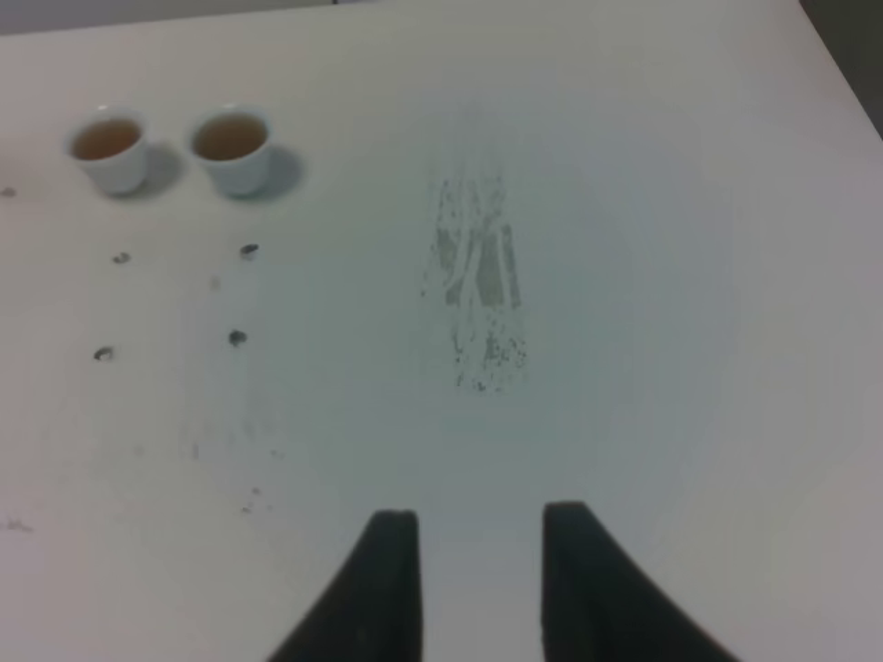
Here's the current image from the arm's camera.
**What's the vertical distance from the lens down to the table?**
~350 millimetres

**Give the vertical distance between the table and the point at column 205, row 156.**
~30 millimetres

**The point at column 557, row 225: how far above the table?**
~0 millimetres

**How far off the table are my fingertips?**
~238 millimetres

